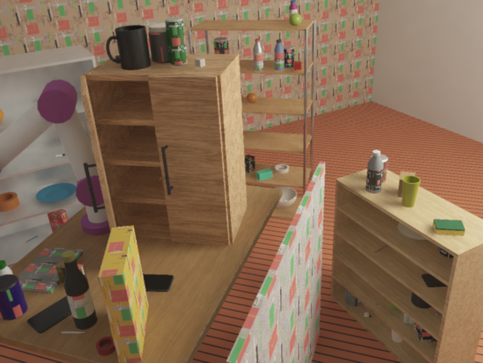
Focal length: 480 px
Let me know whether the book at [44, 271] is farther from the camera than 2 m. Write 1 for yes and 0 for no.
0
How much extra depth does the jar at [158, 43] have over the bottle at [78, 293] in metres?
By about 0.22 m.
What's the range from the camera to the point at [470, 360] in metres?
Roughly 2.00 m.
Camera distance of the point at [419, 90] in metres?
The depth is 4.42 m.
